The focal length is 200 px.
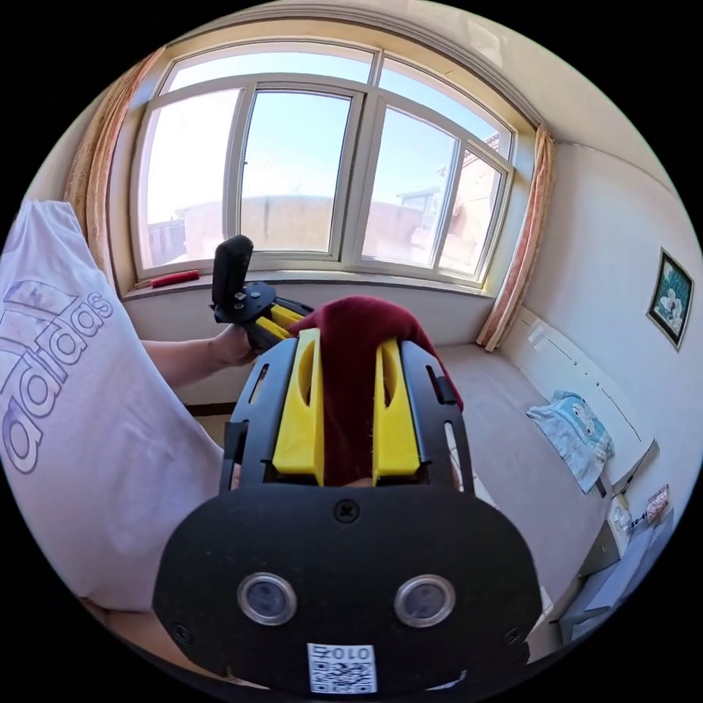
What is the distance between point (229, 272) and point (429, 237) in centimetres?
155.9

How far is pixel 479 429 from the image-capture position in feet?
3.272

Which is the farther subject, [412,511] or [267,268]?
[267,268]

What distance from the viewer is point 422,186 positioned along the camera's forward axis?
1.055 metres

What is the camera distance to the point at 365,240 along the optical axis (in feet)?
3.969

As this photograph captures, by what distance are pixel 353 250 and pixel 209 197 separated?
37.04 inches

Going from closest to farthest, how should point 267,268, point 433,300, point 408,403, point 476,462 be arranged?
point 408,403 < point 476,462 < point 267,268 < point 433,300

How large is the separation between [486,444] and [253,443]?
122.9 centimetres

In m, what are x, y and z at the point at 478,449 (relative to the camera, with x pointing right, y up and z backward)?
(0.661, -0.477, -0.884)

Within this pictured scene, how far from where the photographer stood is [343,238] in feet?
3.706

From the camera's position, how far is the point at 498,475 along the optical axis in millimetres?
760

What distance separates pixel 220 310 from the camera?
0.728 feet

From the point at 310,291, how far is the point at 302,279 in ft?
0.274

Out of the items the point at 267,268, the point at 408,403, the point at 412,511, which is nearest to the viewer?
the point at 412,511

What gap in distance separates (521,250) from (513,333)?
2.637 feet

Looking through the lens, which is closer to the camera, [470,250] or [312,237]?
[312,237]

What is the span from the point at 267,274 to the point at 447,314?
1.340m

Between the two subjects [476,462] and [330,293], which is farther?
[330,293]

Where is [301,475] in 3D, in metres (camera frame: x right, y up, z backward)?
(-0.017, -0.039, -0.060)

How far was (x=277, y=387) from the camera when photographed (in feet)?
0.273

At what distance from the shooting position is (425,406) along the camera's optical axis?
0.077m

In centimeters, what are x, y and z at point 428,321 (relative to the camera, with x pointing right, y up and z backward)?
(59.6, 28.7, -150.1)

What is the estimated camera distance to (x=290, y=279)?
0.992 m
